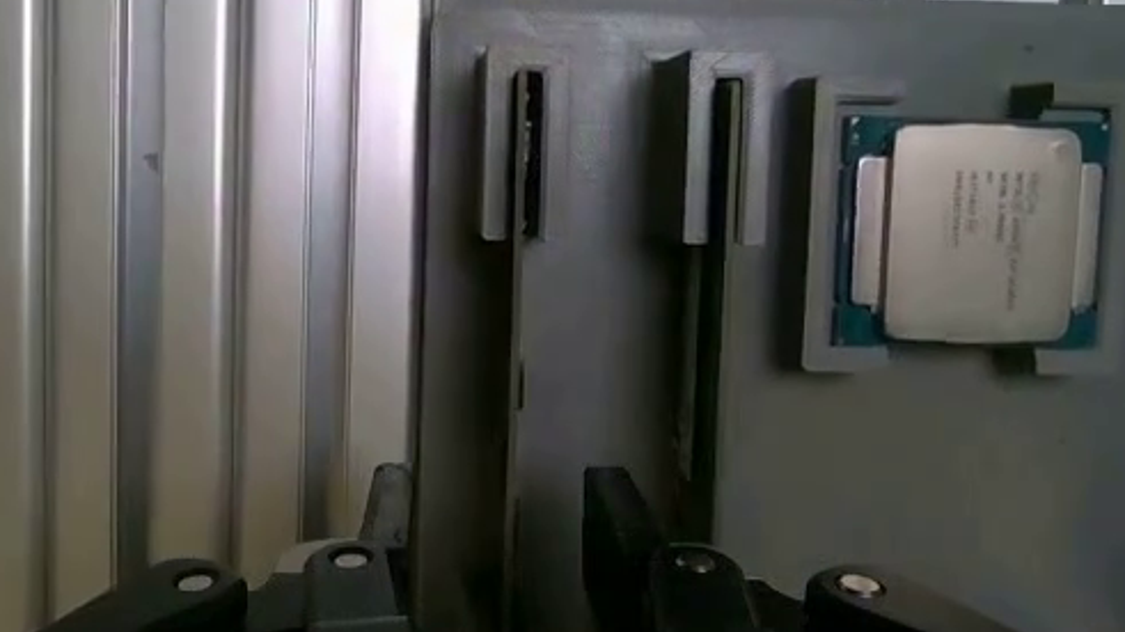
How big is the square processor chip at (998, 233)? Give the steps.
Physical span ≈ 5.0 cm
Edges: (843, 230), (1095, 236)
Span in the image = √((1095 - 843)² + (236 - 230)²) = 252 px
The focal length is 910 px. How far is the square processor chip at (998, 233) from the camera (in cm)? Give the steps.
Depth = focal length · physical span / span in the image = 910 · 5.0 / 252 = 18.1 cm
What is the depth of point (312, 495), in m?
0.195
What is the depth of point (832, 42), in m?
0.182
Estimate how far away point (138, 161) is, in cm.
19.1
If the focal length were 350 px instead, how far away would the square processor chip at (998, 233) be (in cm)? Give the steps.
Depth = focal length · physical span / span in the image = 350 · 5.0 / 252 = 6.9 cm
